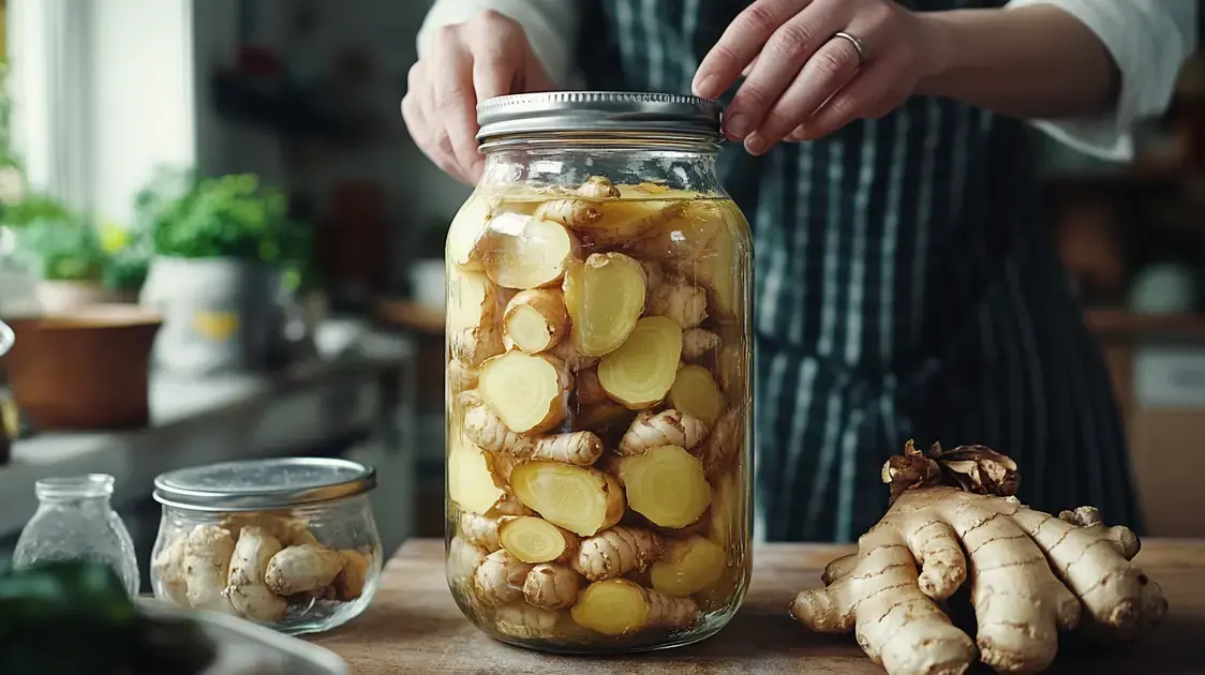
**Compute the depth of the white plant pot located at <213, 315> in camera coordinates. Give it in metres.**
1.73 m.

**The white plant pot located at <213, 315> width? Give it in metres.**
0.13 m.

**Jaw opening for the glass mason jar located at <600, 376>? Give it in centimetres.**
12 cm.

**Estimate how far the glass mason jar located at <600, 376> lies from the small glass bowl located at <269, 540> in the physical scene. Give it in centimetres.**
16 cm.

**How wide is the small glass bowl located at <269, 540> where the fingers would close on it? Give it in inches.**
4 in.

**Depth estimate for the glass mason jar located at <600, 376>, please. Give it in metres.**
0.74 m.

